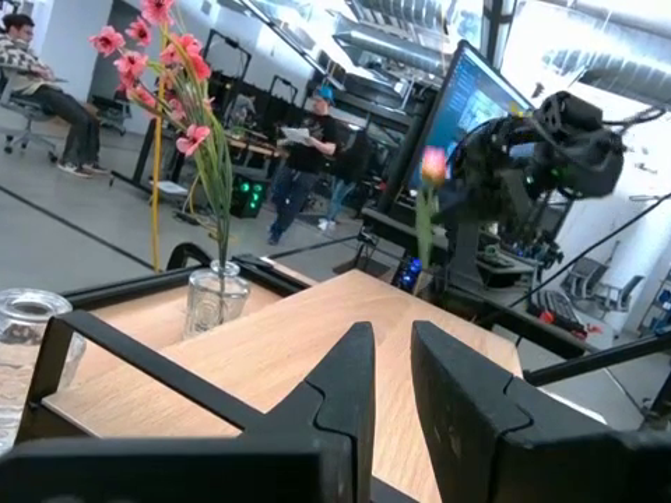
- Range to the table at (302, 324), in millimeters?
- 308 millimeters
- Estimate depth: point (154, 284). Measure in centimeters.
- 62.0 centimeters
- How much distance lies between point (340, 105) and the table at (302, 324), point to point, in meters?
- 4.797 meters
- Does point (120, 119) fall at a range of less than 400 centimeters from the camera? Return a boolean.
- False
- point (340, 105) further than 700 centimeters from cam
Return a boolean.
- False
